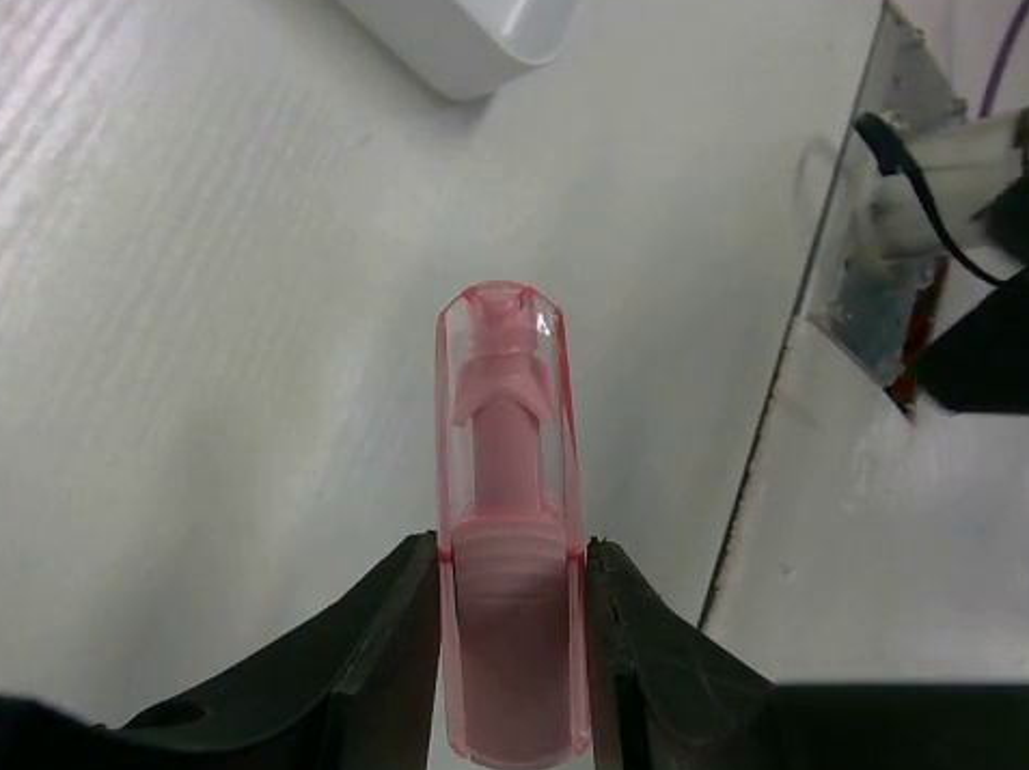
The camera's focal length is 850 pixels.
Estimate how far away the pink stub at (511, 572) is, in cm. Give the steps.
Real size ≈ 8.2 cm
Opposite edges: (504, 283), (517, 768)
Size in the image = √((517 - 504)² + (768 - 283)²) = 485 px
Distance from the camera = focal length · real size / size in the image = 850 · 8.2 / 485 = 14.4 cm
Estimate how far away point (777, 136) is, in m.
0.419
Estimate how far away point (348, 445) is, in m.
0.275
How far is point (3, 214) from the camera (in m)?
0.213
